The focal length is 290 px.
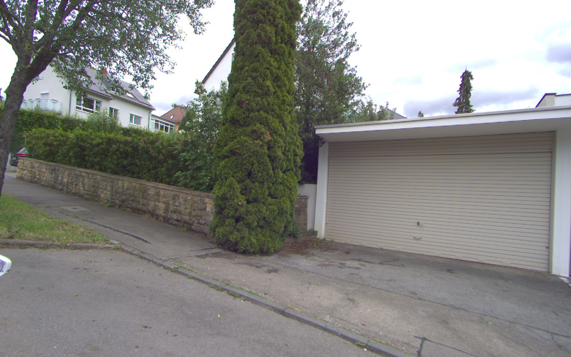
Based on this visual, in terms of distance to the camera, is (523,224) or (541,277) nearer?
(541,277)

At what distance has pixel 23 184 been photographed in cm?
1171

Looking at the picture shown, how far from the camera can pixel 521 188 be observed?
6802 mm

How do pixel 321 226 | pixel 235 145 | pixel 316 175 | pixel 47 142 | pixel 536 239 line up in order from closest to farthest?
pixel 235 145 → pixel 536 239 → pixel 321 226 → pixel 316 175 → pixel 47 142

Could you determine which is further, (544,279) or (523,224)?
(523,224)

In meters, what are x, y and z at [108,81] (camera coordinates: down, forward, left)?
(-2.68, 7.77, 4.71)

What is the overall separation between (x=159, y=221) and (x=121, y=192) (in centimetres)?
209

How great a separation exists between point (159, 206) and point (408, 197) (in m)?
6.73

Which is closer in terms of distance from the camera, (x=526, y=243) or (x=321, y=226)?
(x=526, y=243)

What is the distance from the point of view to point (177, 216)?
292 inches

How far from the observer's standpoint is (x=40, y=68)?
660cm

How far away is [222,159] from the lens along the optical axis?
612 cm

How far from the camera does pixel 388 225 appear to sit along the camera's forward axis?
8.28 metres

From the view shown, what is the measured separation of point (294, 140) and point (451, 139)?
416 cm

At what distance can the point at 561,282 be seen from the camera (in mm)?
5776

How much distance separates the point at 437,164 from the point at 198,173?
6.17 meters

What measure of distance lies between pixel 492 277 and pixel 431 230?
6.38 feet

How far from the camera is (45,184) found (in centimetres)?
1154

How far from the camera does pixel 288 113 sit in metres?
6.41

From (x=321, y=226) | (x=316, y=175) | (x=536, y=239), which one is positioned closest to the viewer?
(x=536, y=239)

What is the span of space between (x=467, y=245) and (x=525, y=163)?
2.23 metres

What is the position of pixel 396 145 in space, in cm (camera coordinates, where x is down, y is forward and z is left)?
(-113, 826, -309)

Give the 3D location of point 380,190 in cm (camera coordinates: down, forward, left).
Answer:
(11, 845, -270)
